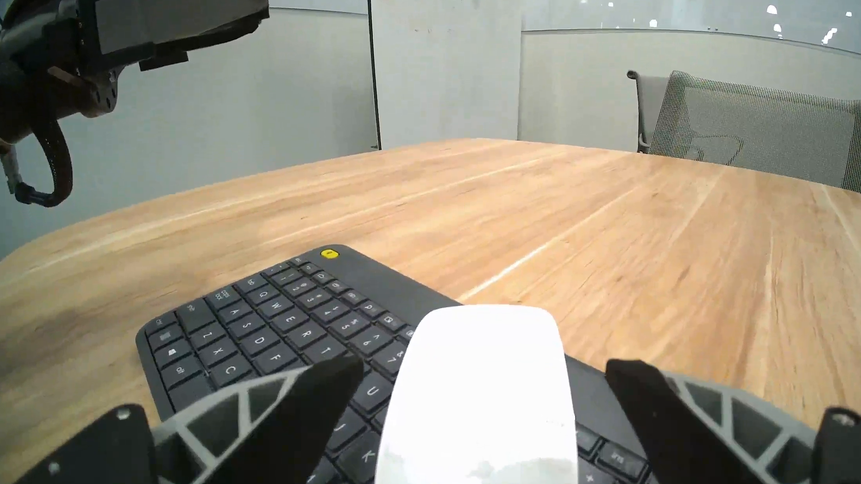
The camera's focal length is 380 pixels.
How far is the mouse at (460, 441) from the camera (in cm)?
10.9
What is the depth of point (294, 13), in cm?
164.3
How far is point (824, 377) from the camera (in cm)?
17.3
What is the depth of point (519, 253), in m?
0.314
